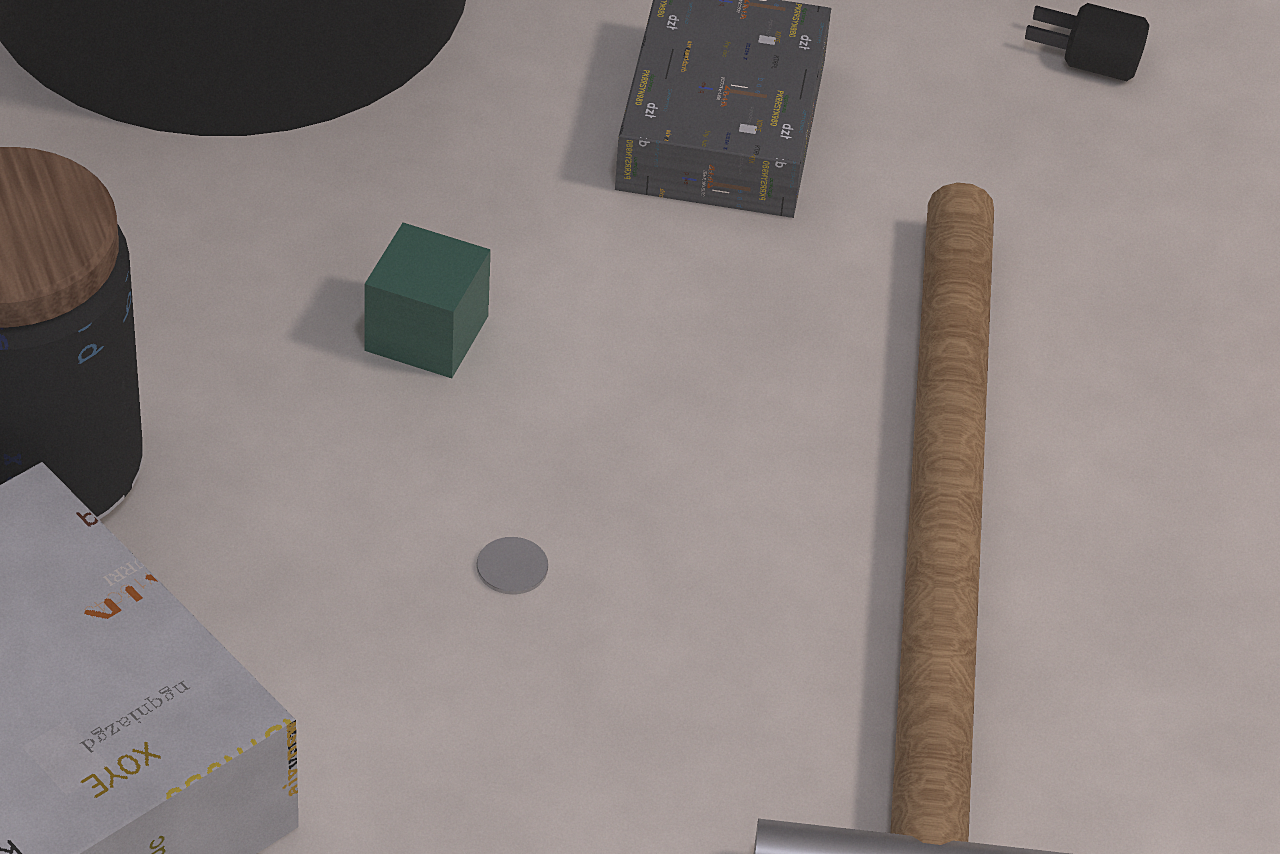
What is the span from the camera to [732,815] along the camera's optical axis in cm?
113.8

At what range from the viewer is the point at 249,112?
1.33 m

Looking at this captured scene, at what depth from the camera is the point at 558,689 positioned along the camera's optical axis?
1169mm

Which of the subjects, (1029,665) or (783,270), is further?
(783,270)

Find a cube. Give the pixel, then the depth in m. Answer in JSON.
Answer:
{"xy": [426, 300], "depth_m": 1.240}

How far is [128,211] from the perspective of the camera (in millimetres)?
1310

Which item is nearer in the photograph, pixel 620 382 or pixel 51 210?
pixel 51 210

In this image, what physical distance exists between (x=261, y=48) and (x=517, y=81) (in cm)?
11.2

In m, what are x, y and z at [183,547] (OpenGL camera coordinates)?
(-0.156, -0.041, -1.201)

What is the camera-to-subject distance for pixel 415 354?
1.26m

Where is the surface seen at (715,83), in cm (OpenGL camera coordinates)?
(2.9, 13.0, -133.3)

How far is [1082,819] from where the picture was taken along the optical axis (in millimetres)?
1145

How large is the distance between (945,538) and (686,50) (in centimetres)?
25.4

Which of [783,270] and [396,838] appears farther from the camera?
[783,270]

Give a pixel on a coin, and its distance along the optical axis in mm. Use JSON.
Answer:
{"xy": [512, 565], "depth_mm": 1201}

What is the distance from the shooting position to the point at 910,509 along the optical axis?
121.3 cm

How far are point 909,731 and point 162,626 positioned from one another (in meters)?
0.24

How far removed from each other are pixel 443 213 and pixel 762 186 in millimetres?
120

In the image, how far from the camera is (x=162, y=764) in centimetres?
106.7
